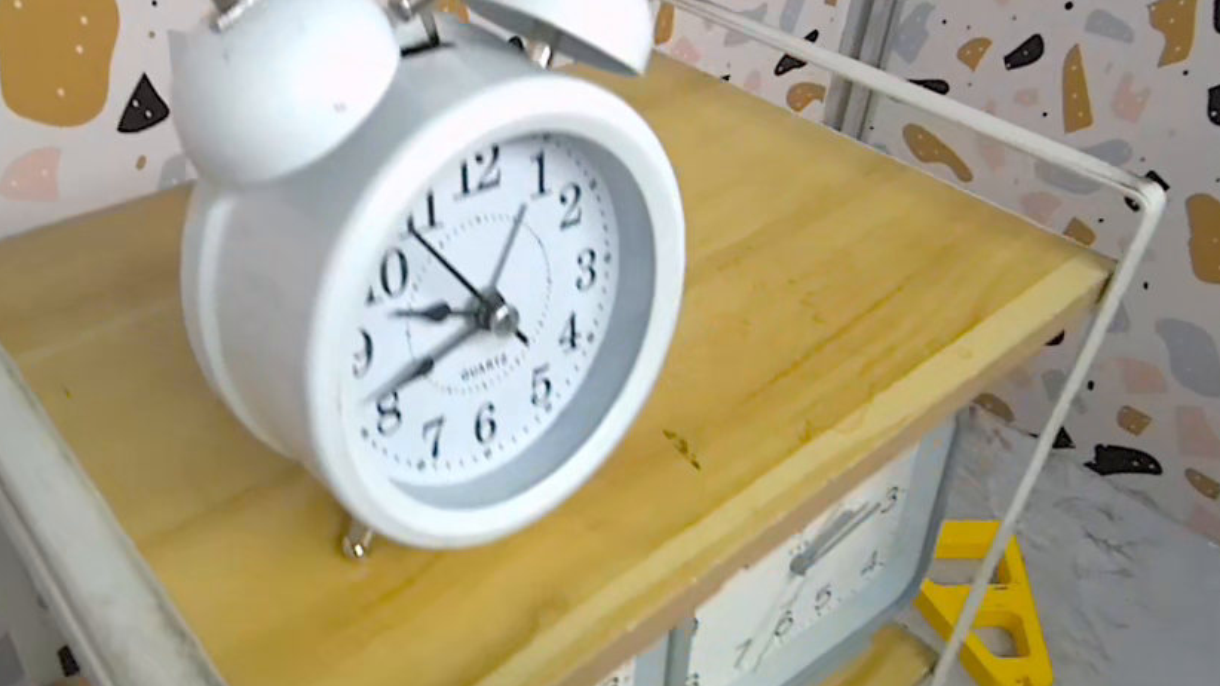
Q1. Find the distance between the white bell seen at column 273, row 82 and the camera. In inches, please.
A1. 5.4in

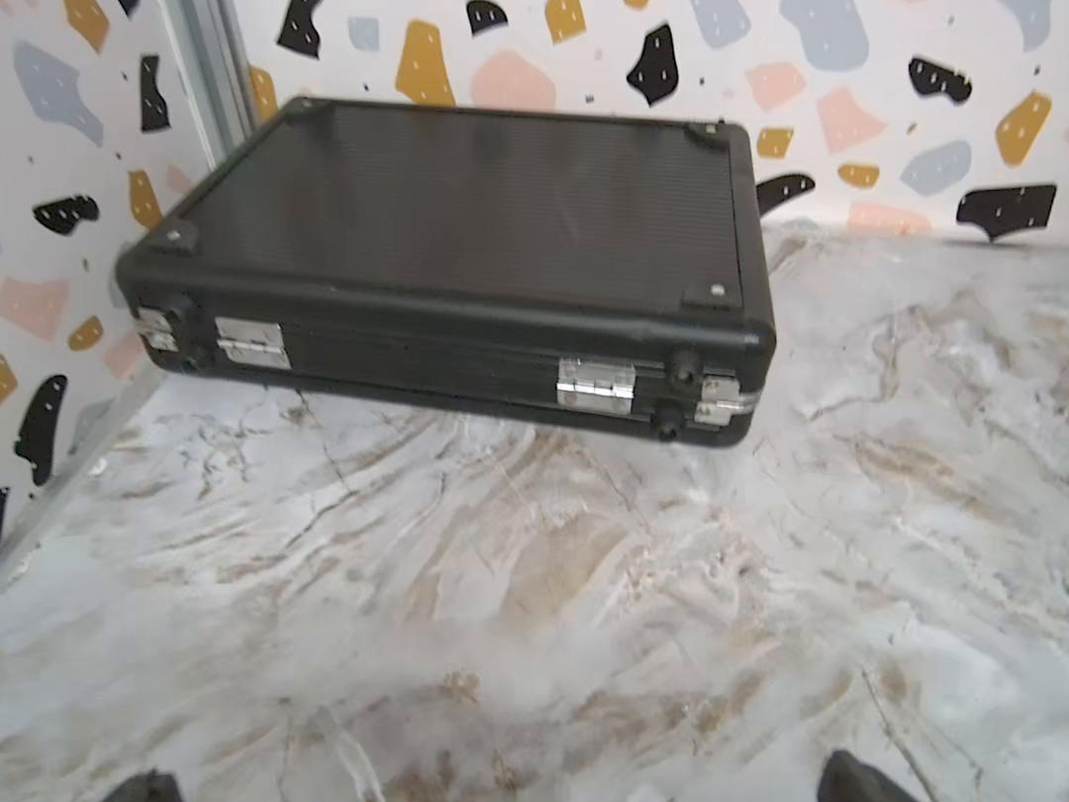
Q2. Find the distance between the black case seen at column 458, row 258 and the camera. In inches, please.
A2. 11.6in

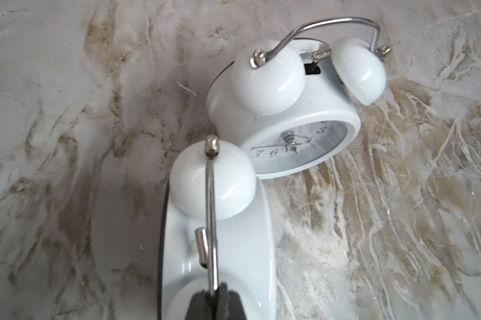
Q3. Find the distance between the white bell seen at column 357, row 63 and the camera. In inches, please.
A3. 6.1in

